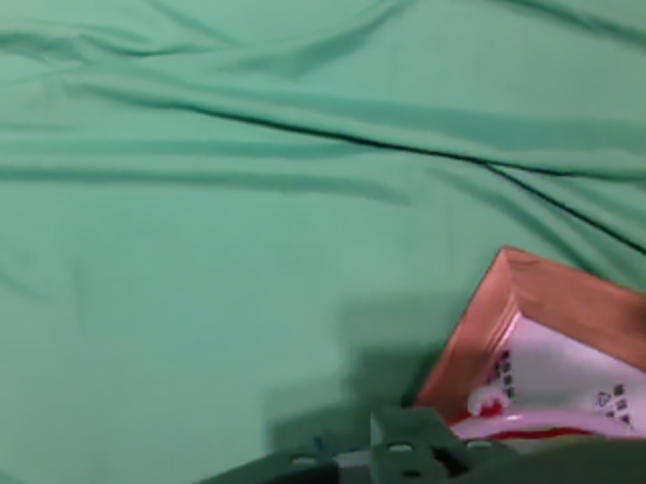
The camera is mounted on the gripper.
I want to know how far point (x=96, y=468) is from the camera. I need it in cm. 47.4 cm
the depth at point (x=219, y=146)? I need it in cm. 47.5 cm
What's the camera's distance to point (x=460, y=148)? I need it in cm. 48.9 cm
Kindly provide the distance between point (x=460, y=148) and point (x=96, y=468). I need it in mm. 254 mm
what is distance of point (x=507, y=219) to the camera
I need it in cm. 49.3 cm
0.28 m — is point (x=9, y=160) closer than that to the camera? no
